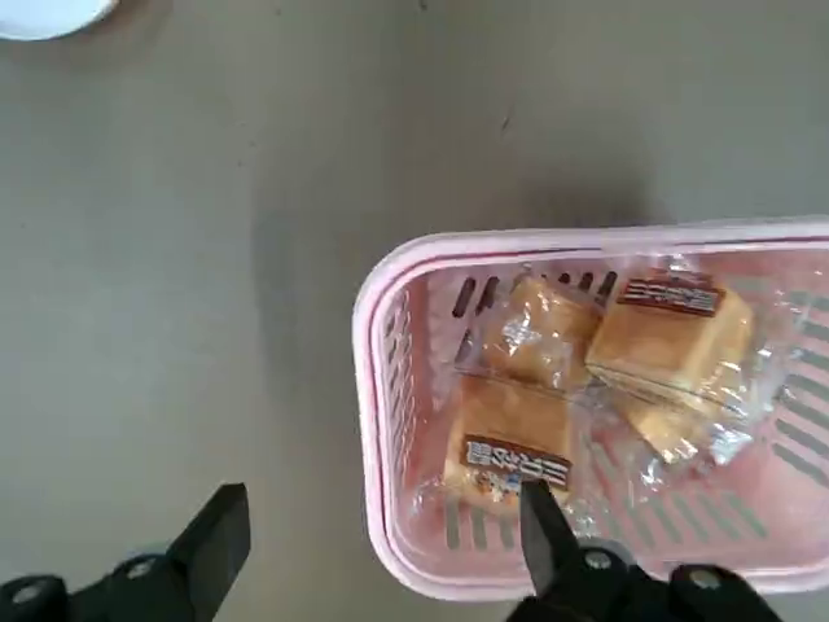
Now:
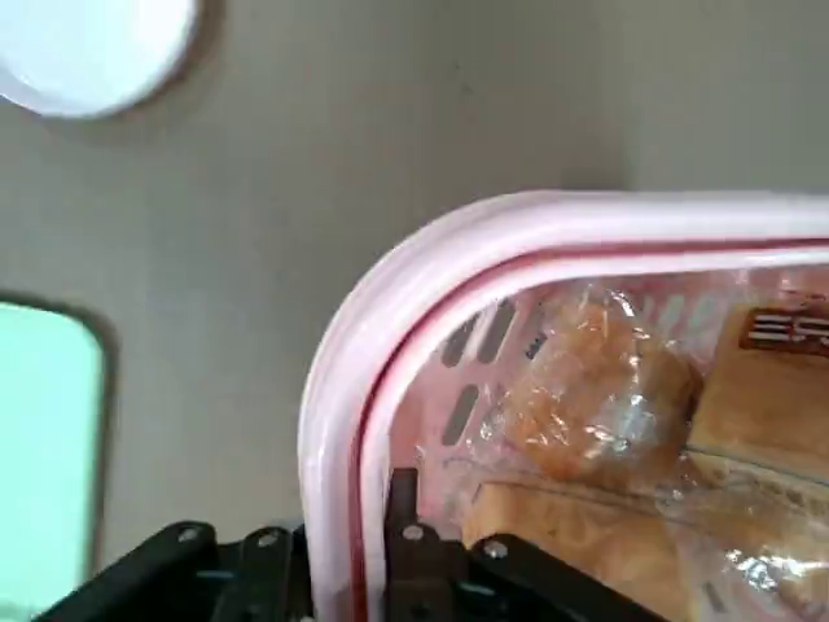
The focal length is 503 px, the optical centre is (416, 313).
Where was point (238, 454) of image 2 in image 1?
[219, 375]
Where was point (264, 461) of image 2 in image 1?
[244, 382]
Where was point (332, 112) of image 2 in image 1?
[294, 35]
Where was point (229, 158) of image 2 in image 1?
[195, 84]
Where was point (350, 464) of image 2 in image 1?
moved
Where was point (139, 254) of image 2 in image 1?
[111, 183]
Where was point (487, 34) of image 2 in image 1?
out of view
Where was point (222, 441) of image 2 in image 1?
[202, 363]
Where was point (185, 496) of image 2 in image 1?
[171, 418]
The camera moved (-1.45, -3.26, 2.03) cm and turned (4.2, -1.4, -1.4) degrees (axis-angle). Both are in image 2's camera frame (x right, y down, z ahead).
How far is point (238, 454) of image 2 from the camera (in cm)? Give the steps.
In image 1: (219, 375)
Lens distortion: small
With the camera's turn undone = (219, 375) rotated by (-4.2, 1.4, 1.4) degrees = (229, 407)
Parallax in y = 407 - 454 = -47 px
Pixels from centre = 407 - 313 = 94 px
Depth = (focal length × move down - pixels from centre × move ahead) / parallax = (503 × (-3.26) - 94 × 2.03) / (-47) = (-1639.78 - 190.82) / (-47) = -1830.6 / (-47) = 38.9 cm
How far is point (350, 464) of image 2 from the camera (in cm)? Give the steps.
In image 1: it moved, so can't triangulate
Depth ≈ 9.4 cm
